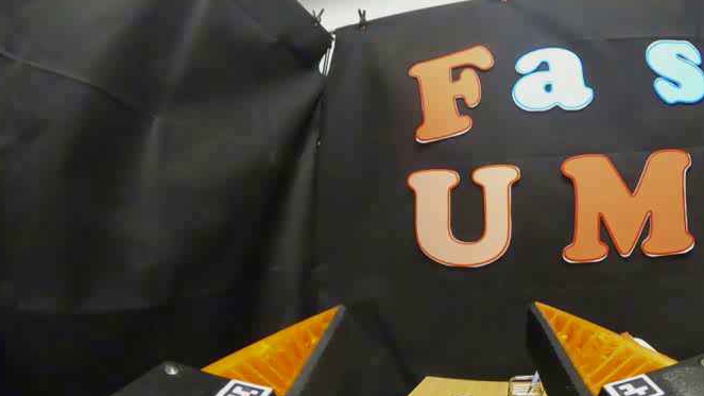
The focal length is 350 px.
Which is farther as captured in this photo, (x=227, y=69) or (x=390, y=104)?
(x=390, y=104)

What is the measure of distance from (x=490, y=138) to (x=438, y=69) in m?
0.331

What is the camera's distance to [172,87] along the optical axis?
2.094ft

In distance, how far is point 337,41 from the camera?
4.135 feet

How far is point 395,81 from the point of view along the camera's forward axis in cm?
106.5

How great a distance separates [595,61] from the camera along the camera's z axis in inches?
29.79

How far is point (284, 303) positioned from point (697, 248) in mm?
1085

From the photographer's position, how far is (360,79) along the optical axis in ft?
3.734

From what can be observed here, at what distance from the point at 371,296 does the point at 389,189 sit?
0.350 meters

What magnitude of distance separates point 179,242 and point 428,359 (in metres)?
0.690

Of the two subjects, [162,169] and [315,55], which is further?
[315,55]

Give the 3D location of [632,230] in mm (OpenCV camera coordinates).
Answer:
(656, 112, 633)

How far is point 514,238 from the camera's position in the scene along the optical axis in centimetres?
78.1

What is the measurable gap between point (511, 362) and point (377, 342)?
0.365 m

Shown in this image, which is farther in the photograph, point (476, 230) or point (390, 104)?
point (390, 104)

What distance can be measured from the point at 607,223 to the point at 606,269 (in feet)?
0.430

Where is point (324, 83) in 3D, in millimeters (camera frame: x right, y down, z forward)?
(-115, -465, 1194)

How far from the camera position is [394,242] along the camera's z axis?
934mm

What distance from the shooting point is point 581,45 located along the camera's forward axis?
0.786m

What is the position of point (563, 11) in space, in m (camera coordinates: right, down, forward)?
(0.667, -0.718, 0.837)

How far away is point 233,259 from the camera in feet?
2.538
